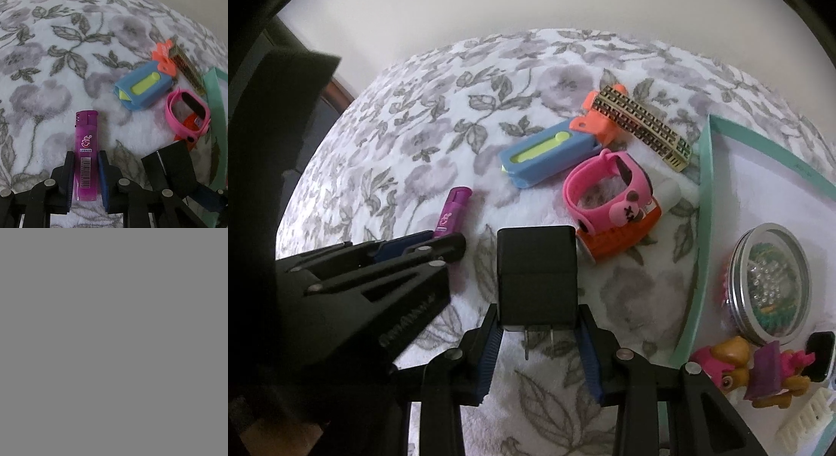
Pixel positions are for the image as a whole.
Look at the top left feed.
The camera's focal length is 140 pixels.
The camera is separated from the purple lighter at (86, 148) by 0.115 metres.
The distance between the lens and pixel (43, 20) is 0.170 metres.
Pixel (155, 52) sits 0.182 metres from the camera.
